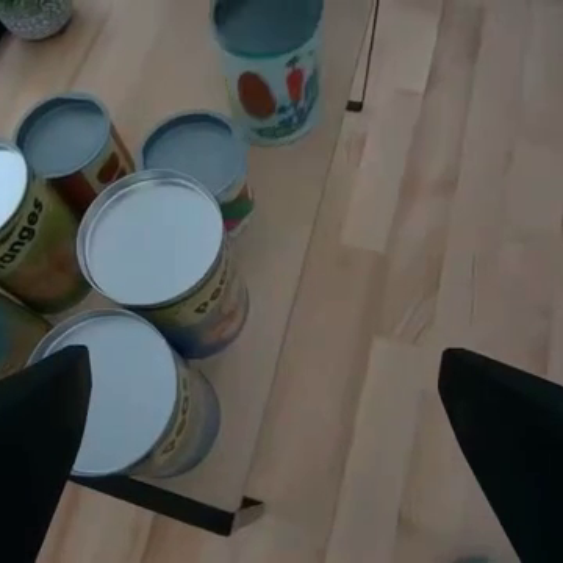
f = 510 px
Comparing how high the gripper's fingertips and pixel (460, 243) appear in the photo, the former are lower.
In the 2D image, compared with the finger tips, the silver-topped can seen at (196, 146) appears higher.
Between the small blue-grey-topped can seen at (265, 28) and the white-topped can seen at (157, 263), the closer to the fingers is the white-topped can.
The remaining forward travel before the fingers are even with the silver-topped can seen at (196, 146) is 210 millimetres.
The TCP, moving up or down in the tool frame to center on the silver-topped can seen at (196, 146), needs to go 31 millimetres up.
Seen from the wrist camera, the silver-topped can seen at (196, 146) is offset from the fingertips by 30 millimetres to the left.
